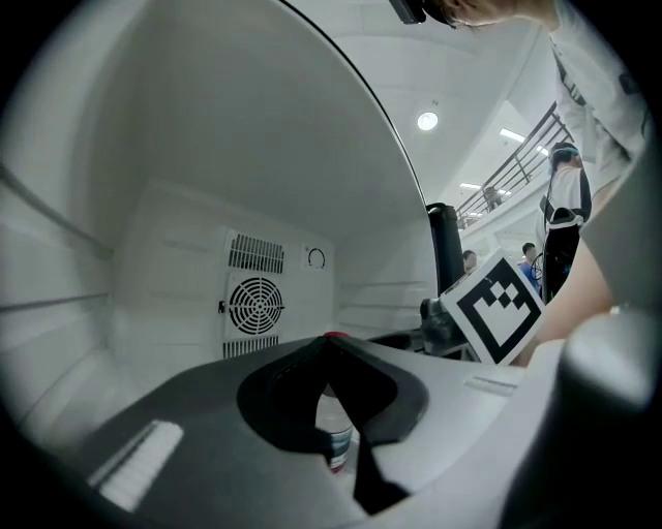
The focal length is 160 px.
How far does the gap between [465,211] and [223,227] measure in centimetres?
684.2

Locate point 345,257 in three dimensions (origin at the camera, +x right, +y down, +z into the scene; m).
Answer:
(0.043, -0.004, 0.338)

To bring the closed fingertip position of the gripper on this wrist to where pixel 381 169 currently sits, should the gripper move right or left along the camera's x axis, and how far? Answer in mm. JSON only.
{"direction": "right", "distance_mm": 49}

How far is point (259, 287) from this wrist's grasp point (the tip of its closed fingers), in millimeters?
146

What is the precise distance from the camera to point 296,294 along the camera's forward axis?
0.267 m

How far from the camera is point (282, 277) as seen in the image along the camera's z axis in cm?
25.2

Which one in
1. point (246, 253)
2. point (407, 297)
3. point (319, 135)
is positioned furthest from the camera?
point (407, 297)

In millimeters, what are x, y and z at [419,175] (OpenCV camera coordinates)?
(3840, -3491, 5389)

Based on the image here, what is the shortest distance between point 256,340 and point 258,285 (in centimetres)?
8.1

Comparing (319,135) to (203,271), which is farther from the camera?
(203,271)

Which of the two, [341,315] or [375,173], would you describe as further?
[341,315]

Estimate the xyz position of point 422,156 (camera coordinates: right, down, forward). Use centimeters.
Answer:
(349.7, -375.4, 450.5)

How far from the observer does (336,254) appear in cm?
35.5

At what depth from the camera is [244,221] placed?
0.695 ft

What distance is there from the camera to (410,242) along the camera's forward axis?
0.255 meters

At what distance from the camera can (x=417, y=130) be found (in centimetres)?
361.7

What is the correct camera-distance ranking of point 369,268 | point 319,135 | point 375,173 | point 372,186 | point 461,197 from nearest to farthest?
point 319,135, point 375,173, point 372,186, point 369,268, point 461,197

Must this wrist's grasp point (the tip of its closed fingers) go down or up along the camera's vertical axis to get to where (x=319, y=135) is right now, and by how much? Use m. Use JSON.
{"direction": "up", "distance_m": 0.155}

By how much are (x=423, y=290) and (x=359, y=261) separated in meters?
0.135

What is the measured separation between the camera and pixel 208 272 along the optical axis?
0.550 ft

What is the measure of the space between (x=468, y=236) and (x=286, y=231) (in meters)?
5.549

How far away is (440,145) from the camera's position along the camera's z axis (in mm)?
3822

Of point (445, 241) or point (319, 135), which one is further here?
point (445, 241)

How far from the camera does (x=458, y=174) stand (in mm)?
4651

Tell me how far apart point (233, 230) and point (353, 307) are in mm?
254

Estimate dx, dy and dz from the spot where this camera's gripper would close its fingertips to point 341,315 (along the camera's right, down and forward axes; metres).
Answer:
(0.025, 0.065, 0.206)

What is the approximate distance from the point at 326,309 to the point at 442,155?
6.839m
